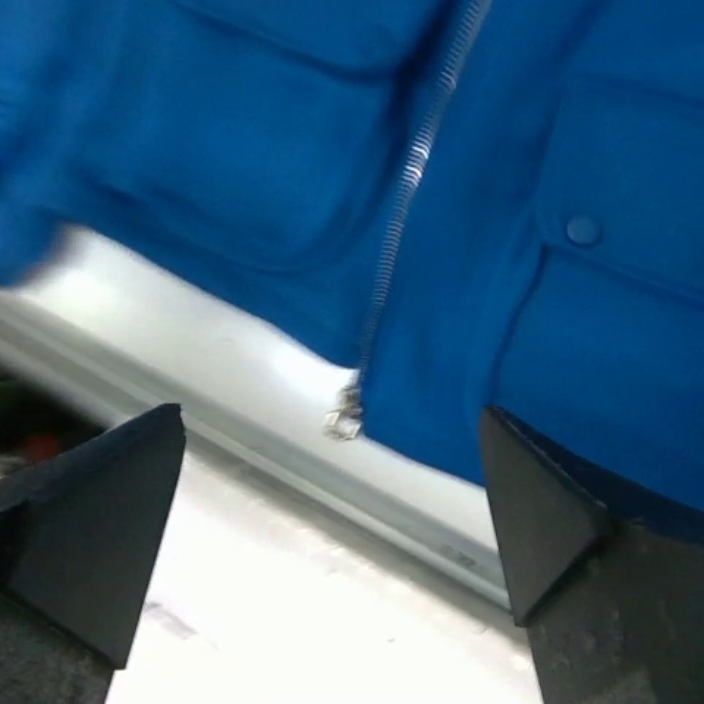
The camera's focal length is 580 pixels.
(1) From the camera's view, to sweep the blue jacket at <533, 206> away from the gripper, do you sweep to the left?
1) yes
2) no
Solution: 2)
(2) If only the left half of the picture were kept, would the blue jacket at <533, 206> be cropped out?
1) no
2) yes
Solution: 2)
